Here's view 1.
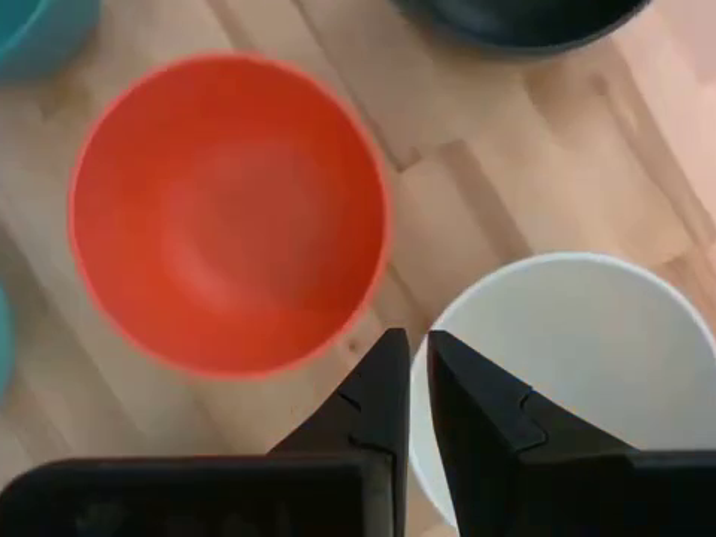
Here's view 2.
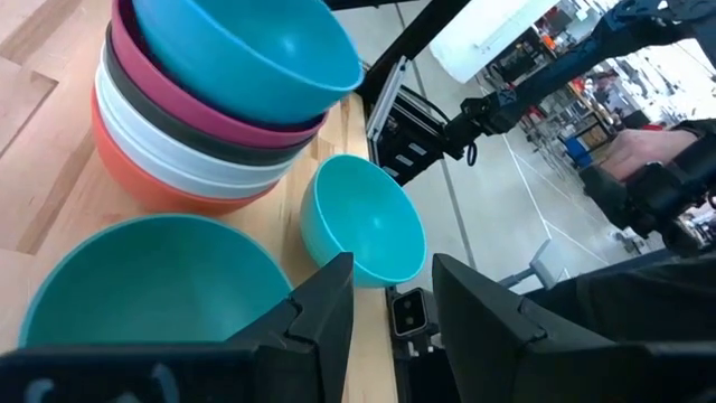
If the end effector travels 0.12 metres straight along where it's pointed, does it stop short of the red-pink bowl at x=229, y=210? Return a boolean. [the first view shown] True
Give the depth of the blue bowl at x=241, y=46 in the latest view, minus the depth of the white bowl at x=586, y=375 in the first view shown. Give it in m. -0.11 metres
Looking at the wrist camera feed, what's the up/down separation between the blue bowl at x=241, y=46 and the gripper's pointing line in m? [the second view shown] 0.07 metres up
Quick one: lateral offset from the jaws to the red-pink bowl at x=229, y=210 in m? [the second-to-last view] 0.10 metres to the left
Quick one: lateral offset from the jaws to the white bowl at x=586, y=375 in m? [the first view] 0.11 metres to the right
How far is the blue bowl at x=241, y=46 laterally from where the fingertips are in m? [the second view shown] 0.07 metres to the left
